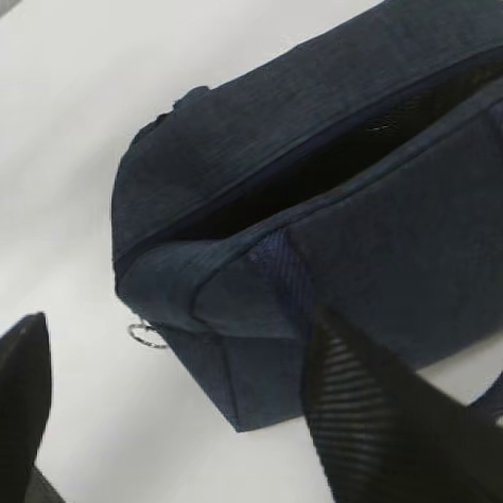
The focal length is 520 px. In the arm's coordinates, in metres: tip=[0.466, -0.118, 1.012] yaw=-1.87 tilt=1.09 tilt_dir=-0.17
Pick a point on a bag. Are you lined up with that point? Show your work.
Bag: pixel (337, 203)
Going straight down, the gripper lands: below the image
Gap right in the image ≈ 0.051 m
Gap up in the image ≈ 0.074 m
Image right, in the arm's axes = (cos(yaw), sin(yaw)) = (cos(-1.87), sin(-1.87)) = (-0.295, -0.956)
Image up, in the arm's axes = (-sin(yaw), cos(yaw)) = (0.956, -0.295)
Move = gap right · image right + gap up · image up = 0.051 · (-0.295, -0.956) + 0.074 · (0.956, -0.295) = (0.056, -0.071) m
Goal = tip + move = (0.466, -0.118) + (0.056, -0.071) = (0.522, -0.189) m
Distance to move = √(0.056² + (-0.071)²) = 0.090 m
Lined up (within 0.02 m)? 0.090 ≥ 0.02, so no
